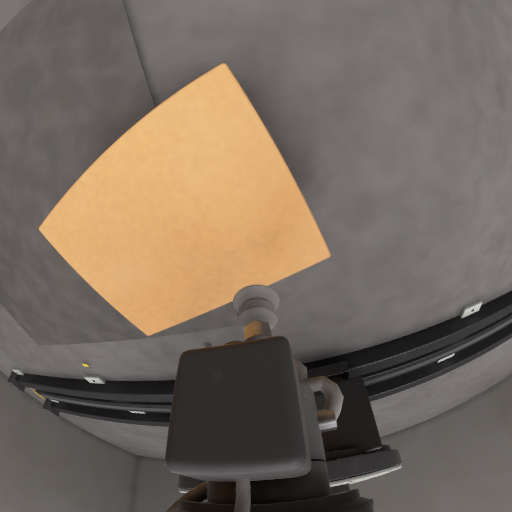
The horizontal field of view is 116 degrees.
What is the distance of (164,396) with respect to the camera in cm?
47.0

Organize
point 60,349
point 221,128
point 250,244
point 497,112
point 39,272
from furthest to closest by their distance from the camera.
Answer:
point 60,349, point 39,272, point 497,112, point 250,244, point 221,128

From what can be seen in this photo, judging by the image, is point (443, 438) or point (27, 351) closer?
point (27, 351)

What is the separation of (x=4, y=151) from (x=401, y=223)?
546 millimetres

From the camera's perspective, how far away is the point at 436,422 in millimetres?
1010

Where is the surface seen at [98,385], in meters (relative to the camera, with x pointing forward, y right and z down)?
(0.506, -0.408, 0.336)

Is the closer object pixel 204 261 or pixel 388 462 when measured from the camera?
pixel 204 261

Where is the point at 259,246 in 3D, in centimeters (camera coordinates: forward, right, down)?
(16.4, 0.2, -0.6)

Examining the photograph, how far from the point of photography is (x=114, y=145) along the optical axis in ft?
0.394

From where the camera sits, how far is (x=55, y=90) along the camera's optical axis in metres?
0.172

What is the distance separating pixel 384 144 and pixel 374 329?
32.7 cm

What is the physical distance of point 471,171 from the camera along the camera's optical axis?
24.6 cm

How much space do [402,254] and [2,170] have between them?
1.926 feet

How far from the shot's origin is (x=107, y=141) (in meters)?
0.217

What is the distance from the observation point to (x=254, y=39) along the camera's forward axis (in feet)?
0.571

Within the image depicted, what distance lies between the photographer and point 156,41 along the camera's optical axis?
0.547 ft

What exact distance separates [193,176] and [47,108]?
23.9 cm

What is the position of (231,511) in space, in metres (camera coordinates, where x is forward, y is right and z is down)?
(0.037, -0.006, 0.059)

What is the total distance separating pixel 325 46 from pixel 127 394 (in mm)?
709

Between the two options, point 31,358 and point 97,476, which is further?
point 97,476

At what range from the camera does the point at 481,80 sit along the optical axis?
0.171 metres

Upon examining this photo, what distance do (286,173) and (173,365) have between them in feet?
1.506

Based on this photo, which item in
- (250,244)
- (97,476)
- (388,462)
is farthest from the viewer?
(97,476)
